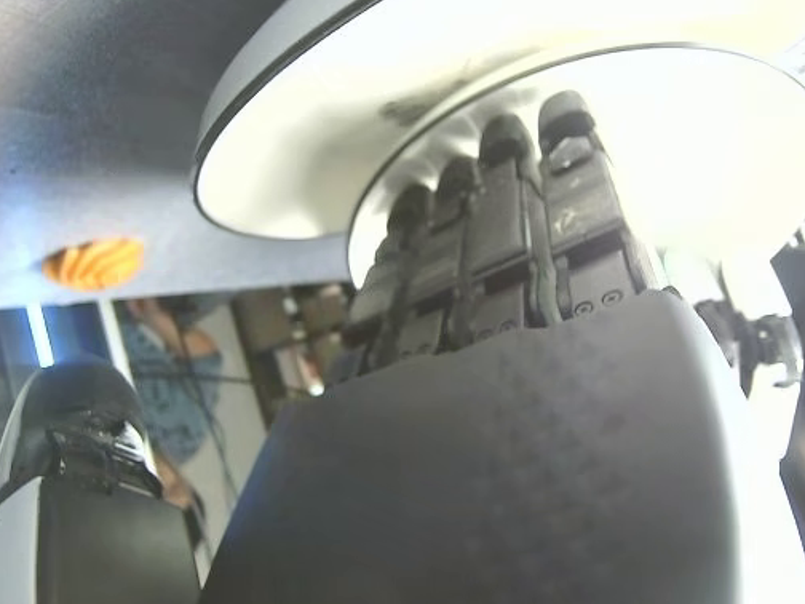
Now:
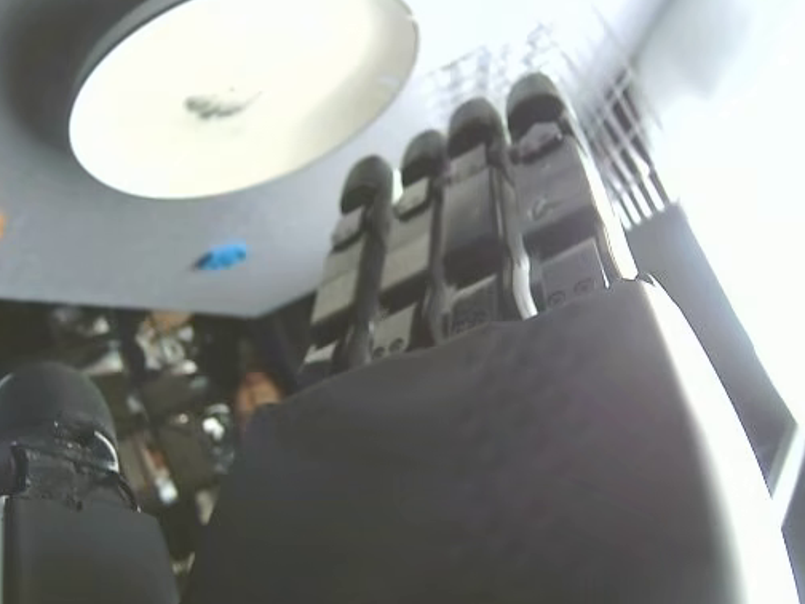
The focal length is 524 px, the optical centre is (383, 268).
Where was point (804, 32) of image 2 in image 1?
out of view
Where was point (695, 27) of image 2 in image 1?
out of view
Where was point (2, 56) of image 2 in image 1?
[88, 82]
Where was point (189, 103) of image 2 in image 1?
[380, 109]
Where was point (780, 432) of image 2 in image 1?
out of view
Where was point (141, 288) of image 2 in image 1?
[302, 271]
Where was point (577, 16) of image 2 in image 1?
out of view
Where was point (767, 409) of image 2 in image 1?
out of view
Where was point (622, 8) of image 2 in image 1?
out of view
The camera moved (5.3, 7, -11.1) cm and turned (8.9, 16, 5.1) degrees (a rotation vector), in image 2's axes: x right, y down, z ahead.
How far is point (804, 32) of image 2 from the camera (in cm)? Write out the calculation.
Same point in image 1: out of view, so can't triangulate
Estimated depth ≈ 39.4 cm
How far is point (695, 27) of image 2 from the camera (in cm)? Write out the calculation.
Same point in image 1: out of view, so can't triangulate
Estimated depth ≈ 48.8 cm
